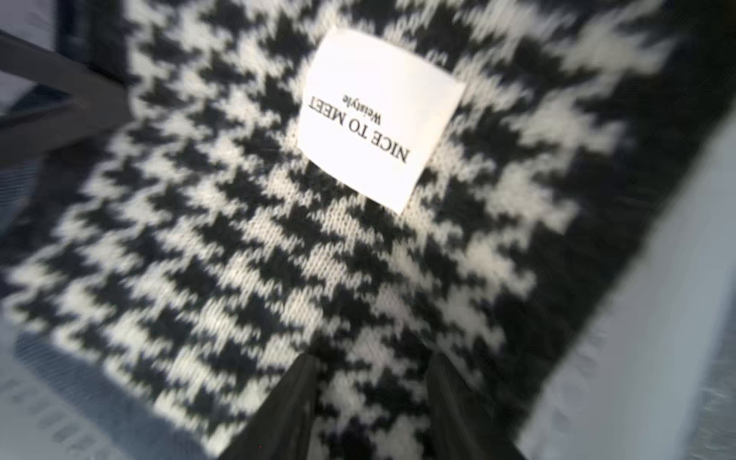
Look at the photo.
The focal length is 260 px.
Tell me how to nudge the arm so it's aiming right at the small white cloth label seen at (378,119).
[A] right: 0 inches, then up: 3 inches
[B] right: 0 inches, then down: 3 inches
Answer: A
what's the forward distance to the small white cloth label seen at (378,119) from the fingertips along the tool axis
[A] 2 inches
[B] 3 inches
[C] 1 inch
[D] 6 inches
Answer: C
